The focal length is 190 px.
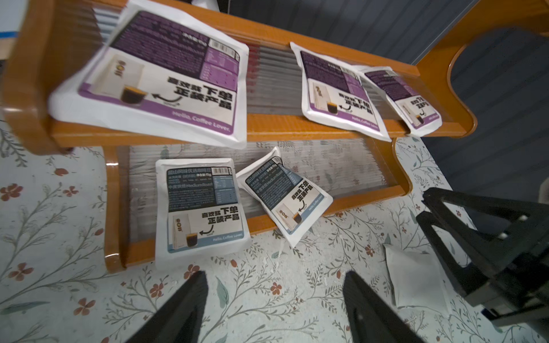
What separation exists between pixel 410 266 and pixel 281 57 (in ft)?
1.244

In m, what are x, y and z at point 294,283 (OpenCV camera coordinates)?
(0.027, 0.141, 0.258)

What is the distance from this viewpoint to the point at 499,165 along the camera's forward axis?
1.630 feet

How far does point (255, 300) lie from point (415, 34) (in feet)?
2.522

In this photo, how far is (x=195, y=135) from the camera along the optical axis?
0.113 metres

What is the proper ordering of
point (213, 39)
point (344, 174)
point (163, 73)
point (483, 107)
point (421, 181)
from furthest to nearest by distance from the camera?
1. point (483, 107)
2. point (421, 181)
3. point (344, 174)
4. point (213, 39)
5. point (163, 73)

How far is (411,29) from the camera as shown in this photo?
0.552 metres

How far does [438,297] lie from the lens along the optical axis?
0.331m

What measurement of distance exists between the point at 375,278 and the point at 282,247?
16.3cm

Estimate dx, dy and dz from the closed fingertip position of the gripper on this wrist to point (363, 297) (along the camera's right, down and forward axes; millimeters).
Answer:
(34, -5, -21)

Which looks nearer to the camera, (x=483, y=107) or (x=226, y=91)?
(x=226, y=91)

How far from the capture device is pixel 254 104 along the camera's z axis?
5.99 inches

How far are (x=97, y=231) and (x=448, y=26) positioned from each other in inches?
35.55

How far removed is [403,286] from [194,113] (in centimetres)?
38.7

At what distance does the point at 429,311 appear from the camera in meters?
0.312

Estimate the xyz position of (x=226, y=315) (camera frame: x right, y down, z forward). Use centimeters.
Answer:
(-5.4, 15.1, 21.5)

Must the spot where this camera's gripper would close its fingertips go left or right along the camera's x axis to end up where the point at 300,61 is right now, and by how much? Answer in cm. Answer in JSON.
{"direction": "right", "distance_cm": 2.7}

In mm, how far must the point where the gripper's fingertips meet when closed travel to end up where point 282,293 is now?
180

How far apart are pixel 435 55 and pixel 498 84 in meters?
0.348

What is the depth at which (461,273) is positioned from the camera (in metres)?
0.185

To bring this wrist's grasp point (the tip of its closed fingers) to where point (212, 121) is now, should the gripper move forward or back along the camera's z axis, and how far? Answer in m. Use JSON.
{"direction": "forward", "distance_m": 0.026}

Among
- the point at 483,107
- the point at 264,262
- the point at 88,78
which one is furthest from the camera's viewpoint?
the point at 483,107

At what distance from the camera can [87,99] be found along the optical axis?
96 millimetres

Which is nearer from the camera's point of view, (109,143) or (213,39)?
(109,143)

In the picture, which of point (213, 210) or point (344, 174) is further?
point (344, 174)

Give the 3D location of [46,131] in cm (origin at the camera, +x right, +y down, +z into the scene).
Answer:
(-10.5, -1.8, 8.9)

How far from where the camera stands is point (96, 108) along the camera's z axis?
97 millimetres
